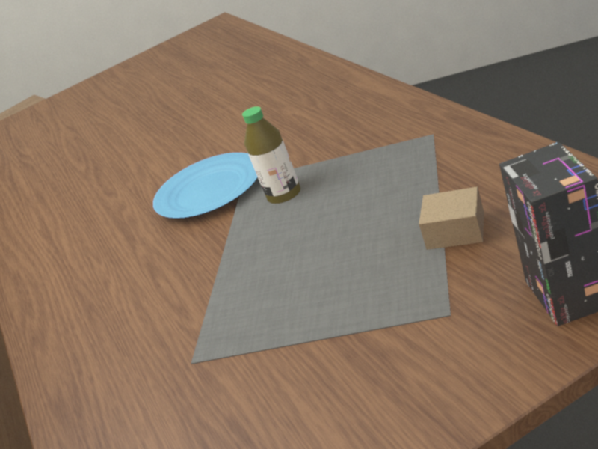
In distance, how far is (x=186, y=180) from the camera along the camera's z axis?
1.455 metres

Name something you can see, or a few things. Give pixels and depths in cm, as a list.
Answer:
- plate (205, 185): 142.3 cm
- box (555, 229): 81.2 cm

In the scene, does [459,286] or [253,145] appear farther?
[253,145]

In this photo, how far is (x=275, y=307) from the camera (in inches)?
42.02

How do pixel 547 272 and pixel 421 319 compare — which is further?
pixel 421 319

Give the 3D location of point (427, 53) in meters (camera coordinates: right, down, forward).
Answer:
(0.577, -0.769, 3.644)

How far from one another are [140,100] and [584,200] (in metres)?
1.330

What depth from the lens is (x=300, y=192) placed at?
130.1cm

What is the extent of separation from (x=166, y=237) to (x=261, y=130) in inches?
9.72

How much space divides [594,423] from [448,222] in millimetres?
1090

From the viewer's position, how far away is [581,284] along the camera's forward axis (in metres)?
0.852

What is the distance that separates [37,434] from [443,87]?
290.5 cm

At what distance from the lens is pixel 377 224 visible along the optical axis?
3.782 feet

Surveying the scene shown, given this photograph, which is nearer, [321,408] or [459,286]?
[321,408]

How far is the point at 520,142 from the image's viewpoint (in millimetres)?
1213

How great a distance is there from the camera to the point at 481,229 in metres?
1.046

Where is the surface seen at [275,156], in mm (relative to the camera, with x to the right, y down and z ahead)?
(-36, -105, 1253)

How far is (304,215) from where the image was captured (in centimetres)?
123.7
